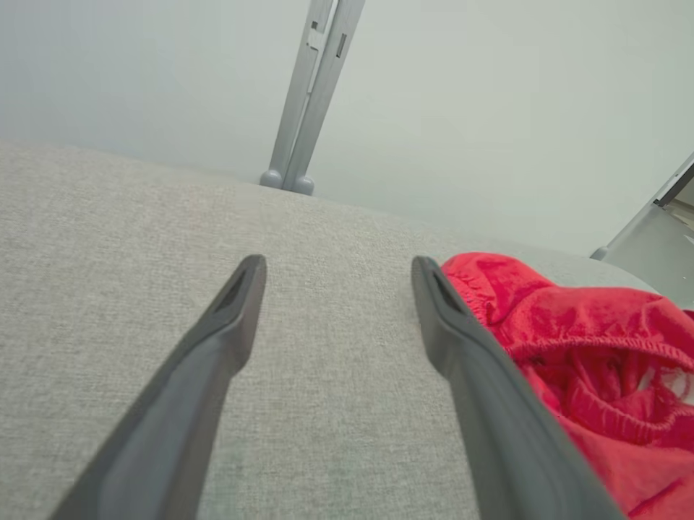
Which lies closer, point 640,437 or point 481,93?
point 640,437

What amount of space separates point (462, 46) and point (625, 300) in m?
0.538

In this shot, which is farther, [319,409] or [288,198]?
[288,198]

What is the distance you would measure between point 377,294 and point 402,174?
1.692 feet

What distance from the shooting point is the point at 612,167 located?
34.16 inches

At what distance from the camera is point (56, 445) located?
0.133m

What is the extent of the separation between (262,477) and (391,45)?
622 mm

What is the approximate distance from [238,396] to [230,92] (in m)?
0.534

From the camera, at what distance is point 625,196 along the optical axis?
94.9cm

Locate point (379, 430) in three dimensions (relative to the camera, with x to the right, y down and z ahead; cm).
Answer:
(1.7, 9.0, 19.0)

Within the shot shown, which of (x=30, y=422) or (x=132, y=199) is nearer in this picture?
(x=30, y=422)

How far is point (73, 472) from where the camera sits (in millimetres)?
129

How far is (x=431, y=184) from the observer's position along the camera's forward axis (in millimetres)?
773

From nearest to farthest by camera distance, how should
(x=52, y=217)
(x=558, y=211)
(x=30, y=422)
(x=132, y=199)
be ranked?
(x=30, y=422) → (x=52, y=217) → (x=132, y=199) → (x=558, y=211)

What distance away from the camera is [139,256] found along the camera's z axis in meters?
0.219

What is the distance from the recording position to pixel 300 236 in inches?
11.89

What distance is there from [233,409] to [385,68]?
59.4 centimetres

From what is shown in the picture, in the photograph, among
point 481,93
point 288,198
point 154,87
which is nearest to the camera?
point 288,198

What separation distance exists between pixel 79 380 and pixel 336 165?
0.603 m

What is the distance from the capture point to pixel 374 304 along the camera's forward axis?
264mm

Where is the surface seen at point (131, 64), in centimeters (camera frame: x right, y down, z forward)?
(-32.6, -29.6, 50.0)

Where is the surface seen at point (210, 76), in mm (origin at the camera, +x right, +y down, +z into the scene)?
(-216, -291, 537)

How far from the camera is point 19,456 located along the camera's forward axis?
12.6 cm
